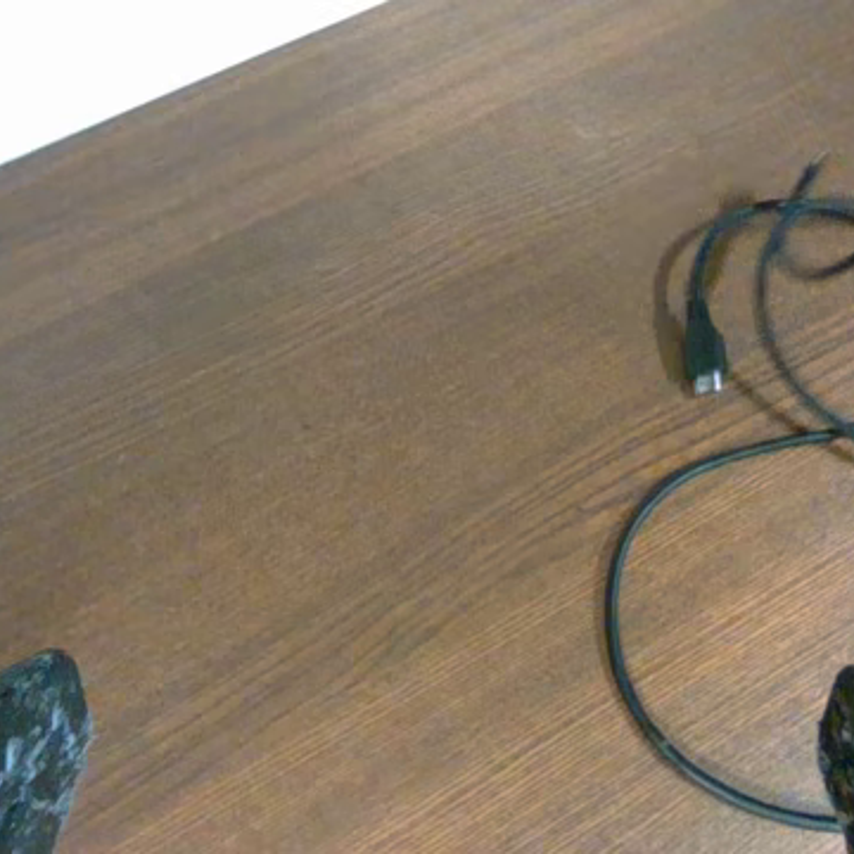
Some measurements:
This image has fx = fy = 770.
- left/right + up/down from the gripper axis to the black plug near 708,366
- right: 4.8 in and down: 2.9 in
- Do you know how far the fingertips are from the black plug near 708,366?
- approx. 13.0 in
